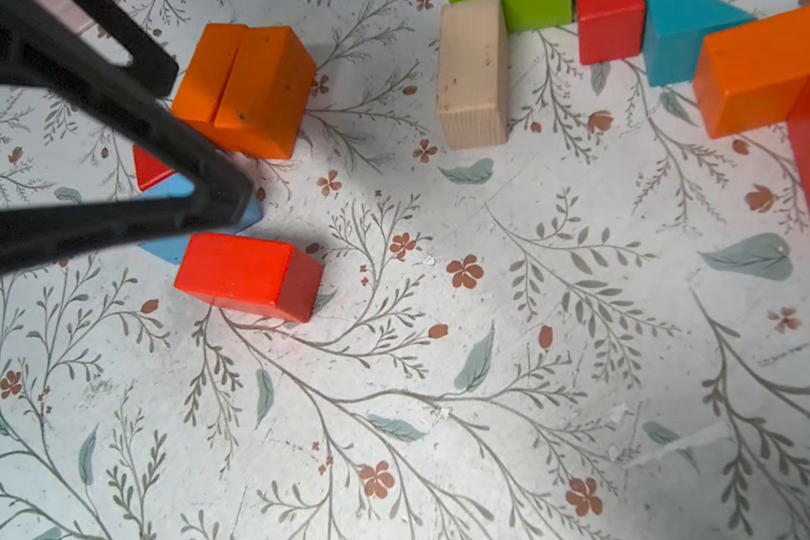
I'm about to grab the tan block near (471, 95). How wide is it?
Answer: Approx. 3.2 cm
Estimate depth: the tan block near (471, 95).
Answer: Approx. 22.9 cm
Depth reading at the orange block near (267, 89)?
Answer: Approx. 26.1 cm
